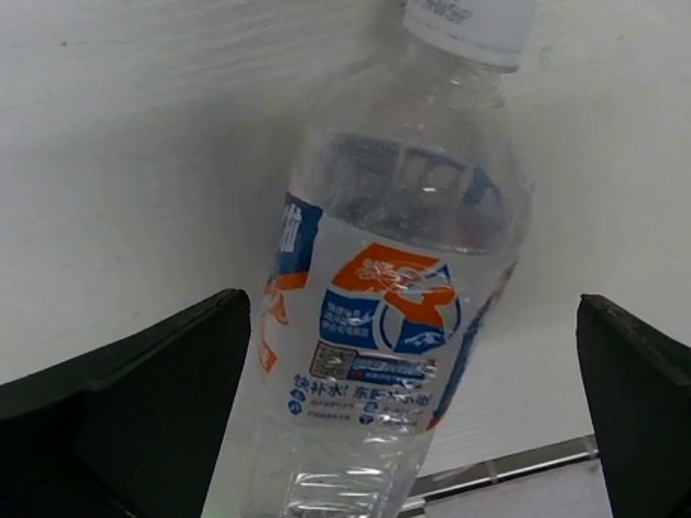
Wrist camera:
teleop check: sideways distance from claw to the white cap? 12 mm right
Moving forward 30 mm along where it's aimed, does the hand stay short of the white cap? yep
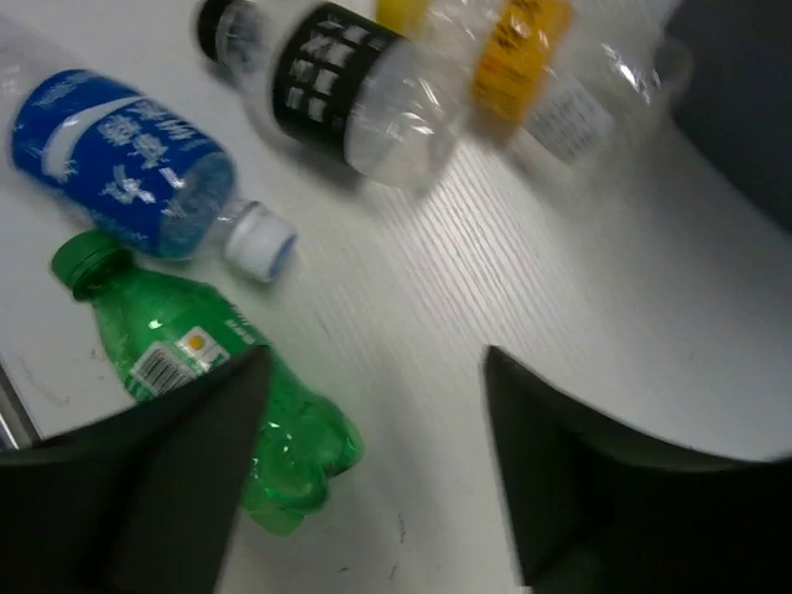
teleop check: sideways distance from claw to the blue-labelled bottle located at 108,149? 109 mm left
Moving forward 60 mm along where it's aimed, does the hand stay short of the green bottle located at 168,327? nope
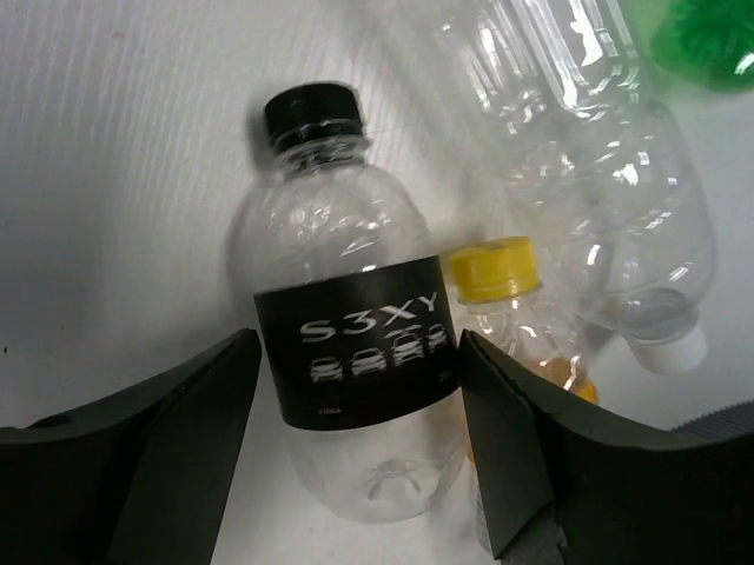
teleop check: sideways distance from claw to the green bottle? 140 mm right
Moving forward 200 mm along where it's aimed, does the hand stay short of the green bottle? nope
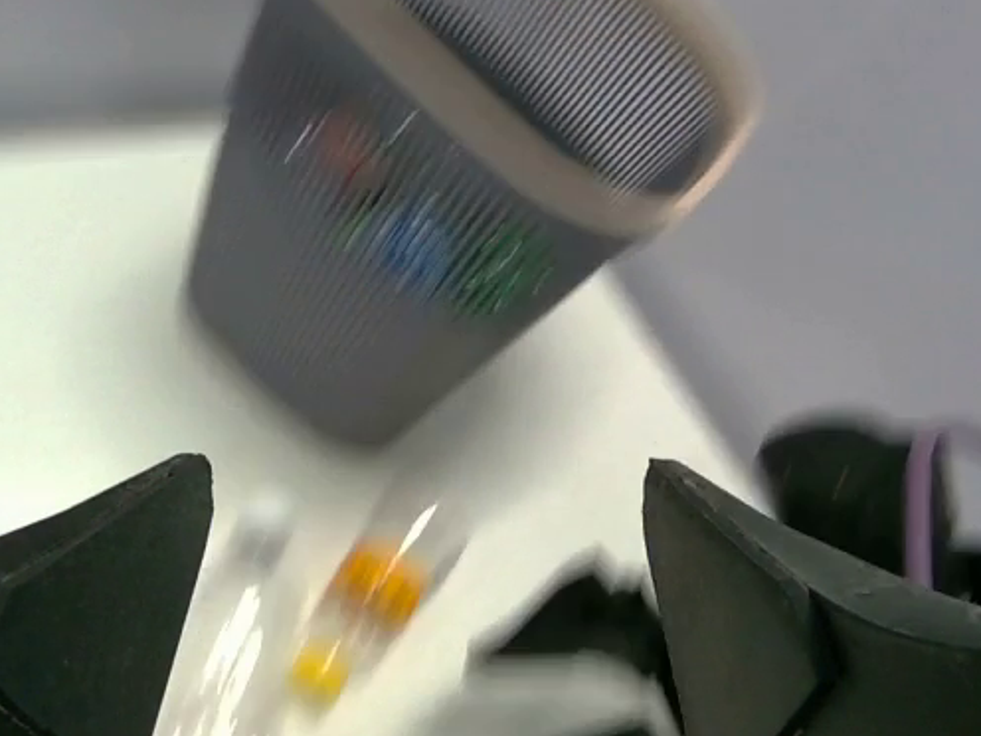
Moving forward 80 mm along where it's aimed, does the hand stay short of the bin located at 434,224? yep
